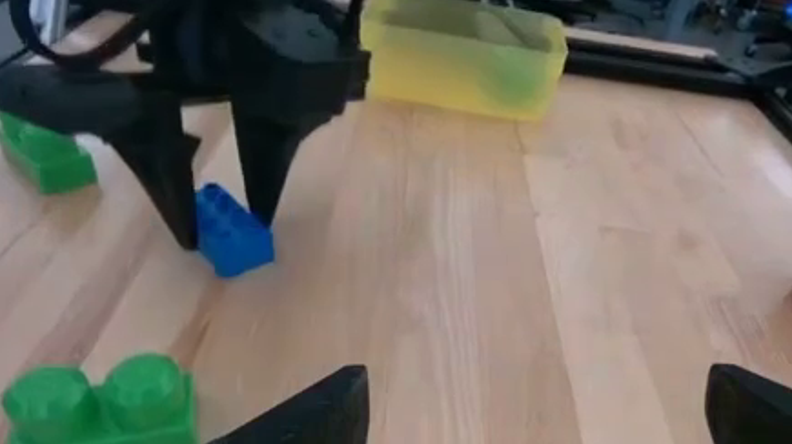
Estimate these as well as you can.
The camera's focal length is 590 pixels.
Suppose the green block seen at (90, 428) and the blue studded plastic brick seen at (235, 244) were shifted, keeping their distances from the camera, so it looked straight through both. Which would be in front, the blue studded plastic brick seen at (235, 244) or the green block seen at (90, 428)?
the green block
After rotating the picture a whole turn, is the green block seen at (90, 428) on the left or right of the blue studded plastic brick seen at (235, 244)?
left
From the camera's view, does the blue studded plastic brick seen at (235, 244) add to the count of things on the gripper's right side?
no
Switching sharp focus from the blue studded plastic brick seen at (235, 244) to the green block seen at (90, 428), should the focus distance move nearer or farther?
nearer
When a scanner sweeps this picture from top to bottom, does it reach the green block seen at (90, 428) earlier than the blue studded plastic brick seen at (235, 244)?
no
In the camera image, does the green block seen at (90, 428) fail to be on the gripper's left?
no
